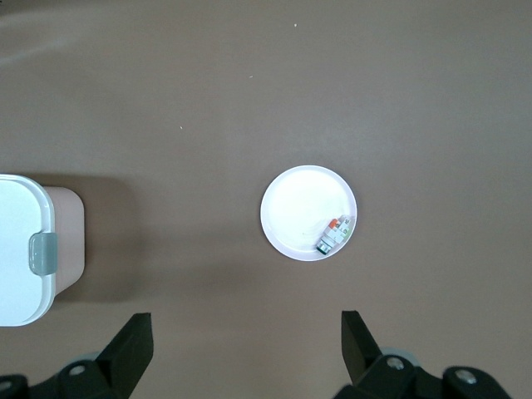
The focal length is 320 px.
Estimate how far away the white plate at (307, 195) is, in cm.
61.0
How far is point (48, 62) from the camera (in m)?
0.623
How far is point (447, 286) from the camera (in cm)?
63.7
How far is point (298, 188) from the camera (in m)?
0.626
